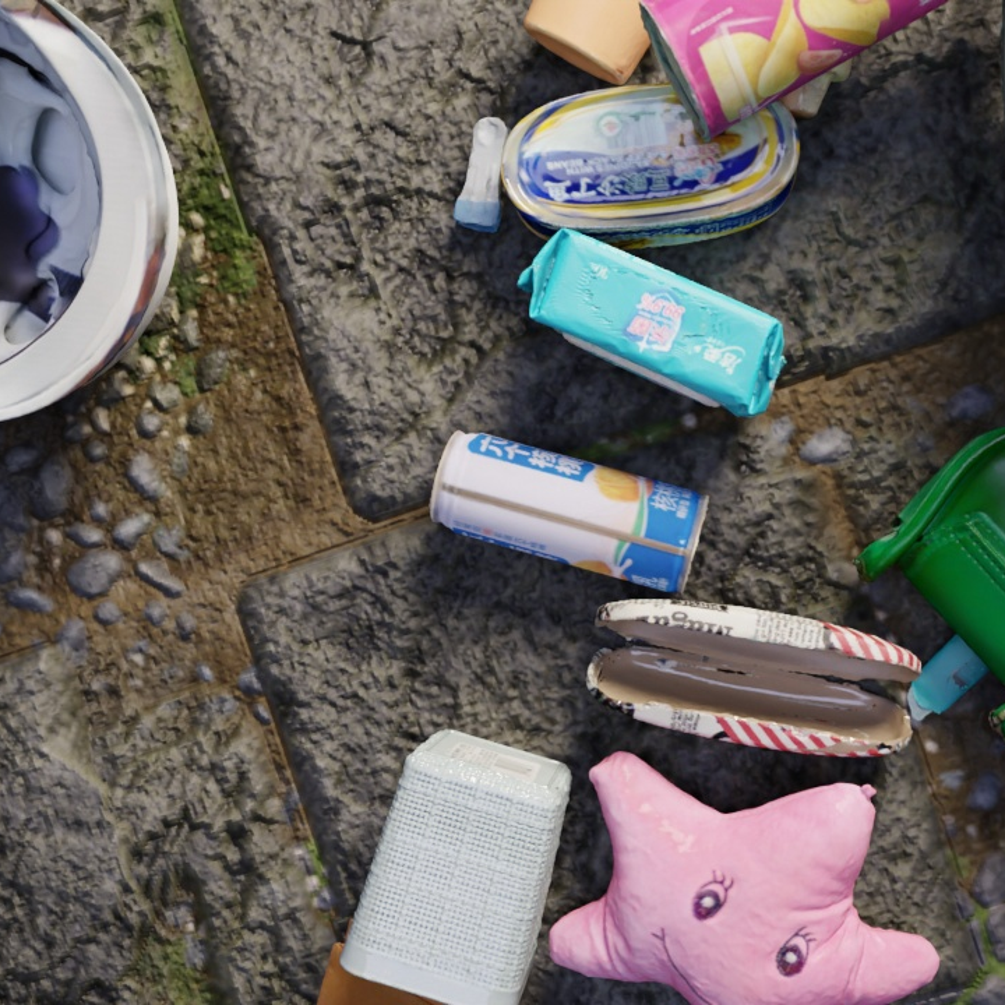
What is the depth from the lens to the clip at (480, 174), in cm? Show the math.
Edge pixels: (486, 117), (476, 230)
Real span parallel to the image plane ≈ 6.0 cm
Span in pixels = √((486 - 476)² + (230 - 117)²) = 113 px
Focal length ≈ 1280 px
Depth = focal length × real span / span in pixels = 1280 × 6.0 / 113 = 68.0 cm
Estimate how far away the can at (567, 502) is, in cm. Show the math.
Edge pixels: (435, 474), (696, 548)
Real span parallel to the image plane ≈ 13.8 cm
Span in pixels = √((696 - 435)² + (548 - 474)²) = 271 px
Depth = focal length × real span / span in pixels = 1280 × 13.8 / 271 = 65.2 cm
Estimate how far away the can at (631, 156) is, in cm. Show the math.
Edge pixels: (501, 165), (797, 165)
Real span parallel to the image plane ≈ 14.9 cm
Span in pixels = 797 - 501 = 296 px
Depth = focal length × real span / span in pixels = 1280 × 14.9 / 296 = 64.4 cm
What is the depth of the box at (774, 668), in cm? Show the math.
Edge pixels: (587, 665), (911, 722)
Real span parallel to the image plane ≈ 16.4 cm
Span in pixels = √((911 - 587)² + (722 - 665)²) = 329 px
Depth = focal length × real span / span in pixels = 1280 × 16.4 / 329 = 63.8 cm
